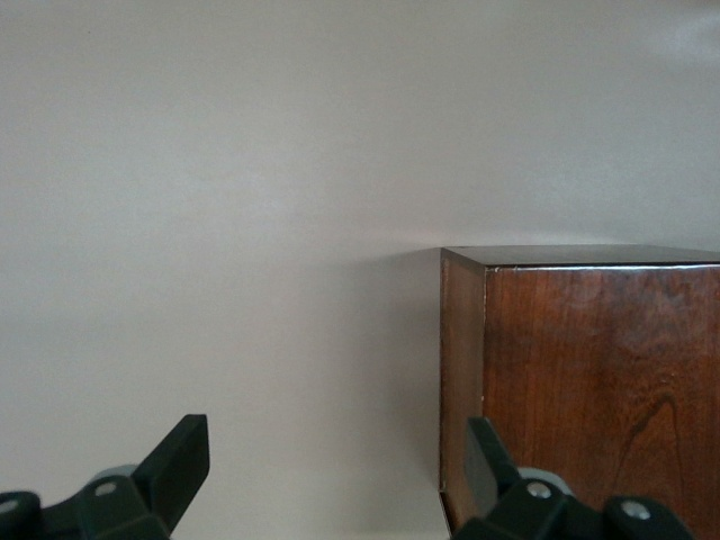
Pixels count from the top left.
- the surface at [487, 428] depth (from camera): 0.144 m
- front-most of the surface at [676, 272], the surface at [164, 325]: The surface at [676, 272]
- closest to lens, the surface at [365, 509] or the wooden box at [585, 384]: The wooden box at [585, 384]
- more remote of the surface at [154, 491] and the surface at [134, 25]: The surface at [134, 25]
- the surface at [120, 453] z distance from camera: 0.605 m
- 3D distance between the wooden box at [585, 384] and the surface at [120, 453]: 0.600 m
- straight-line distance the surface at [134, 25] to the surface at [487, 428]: 0.624 m
